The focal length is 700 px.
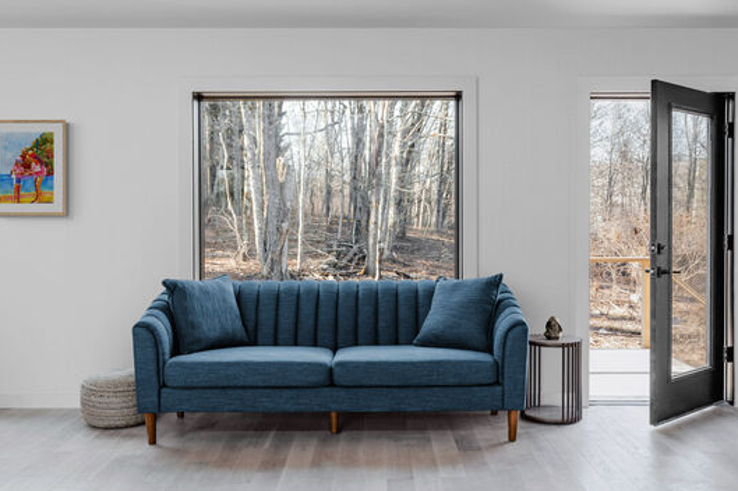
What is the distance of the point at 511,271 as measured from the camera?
4.62 meters

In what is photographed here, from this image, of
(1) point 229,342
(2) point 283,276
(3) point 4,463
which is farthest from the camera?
(2) point 283,276

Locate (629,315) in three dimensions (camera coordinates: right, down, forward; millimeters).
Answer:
(2671, 721, 7134)

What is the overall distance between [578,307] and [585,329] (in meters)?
0.16

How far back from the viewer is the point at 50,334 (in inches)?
182

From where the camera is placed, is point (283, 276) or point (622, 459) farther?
point (283, 276)

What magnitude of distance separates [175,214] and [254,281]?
687mm

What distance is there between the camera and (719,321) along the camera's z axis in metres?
4.54

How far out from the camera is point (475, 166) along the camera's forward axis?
460 centimetres

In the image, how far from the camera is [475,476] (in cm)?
323

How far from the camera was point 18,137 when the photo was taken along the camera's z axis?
4559 mm

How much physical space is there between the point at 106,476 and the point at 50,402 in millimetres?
1581

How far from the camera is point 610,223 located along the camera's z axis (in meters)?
6.96

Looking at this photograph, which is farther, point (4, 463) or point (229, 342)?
point (229, 342)

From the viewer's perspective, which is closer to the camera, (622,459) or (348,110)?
(622,459)

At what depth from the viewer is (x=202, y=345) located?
3.97 metres

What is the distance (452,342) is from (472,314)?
0.66 ft

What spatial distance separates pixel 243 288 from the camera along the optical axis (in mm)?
4445

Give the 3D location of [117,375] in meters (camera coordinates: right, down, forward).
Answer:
(-1.49, 0.77, 4.17)

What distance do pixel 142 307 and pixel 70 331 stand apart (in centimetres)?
50

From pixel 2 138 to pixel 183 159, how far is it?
1.17 m

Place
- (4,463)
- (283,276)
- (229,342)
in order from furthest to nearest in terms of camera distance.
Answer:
1. (283,276)
2. (229,342)
3. (4,463)

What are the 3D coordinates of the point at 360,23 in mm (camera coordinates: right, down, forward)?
(-54, -1436, 4493)
